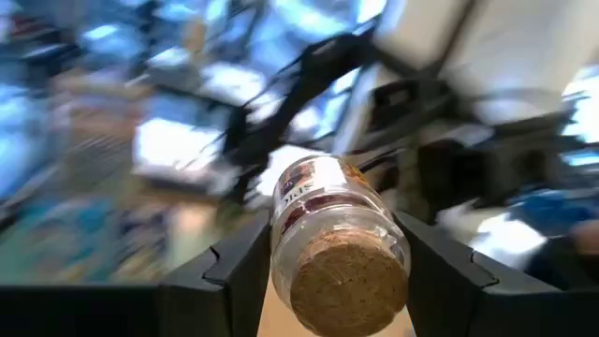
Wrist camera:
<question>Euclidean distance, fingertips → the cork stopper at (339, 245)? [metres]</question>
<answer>approximately 0.034 m</answer>
